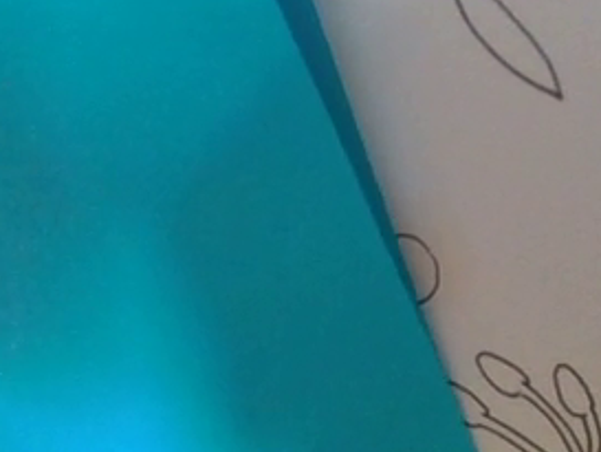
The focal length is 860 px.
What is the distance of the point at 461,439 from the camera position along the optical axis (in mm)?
79

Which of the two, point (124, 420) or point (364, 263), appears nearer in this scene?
point (364, 263)

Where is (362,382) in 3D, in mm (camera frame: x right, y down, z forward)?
(6, 15, 84)

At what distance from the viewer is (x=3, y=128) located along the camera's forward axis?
0.355 ft

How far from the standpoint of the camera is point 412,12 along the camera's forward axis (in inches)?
2.91

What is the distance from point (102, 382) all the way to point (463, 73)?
2.46 inches

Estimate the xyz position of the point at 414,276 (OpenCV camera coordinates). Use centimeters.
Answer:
(1.1, 0.5, 8.0)

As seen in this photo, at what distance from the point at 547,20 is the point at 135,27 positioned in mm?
43

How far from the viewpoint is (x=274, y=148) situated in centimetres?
8.3

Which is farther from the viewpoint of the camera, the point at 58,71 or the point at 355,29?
the point at 58,71

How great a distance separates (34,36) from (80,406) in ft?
0.157

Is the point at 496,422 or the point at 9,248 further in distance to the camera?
the point at 9,248

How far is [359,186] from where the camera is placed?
79 millimetres

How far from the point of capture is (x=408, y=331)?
7.9 centimetres

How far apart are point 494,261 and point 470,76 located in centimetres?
1.6

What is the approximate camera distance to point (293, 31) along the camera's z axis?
0.259 feet

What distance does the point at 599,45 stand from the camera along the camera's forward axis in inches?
2.57

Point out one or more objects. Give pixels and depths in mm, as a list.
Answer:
- paper (95,166): 99 mm
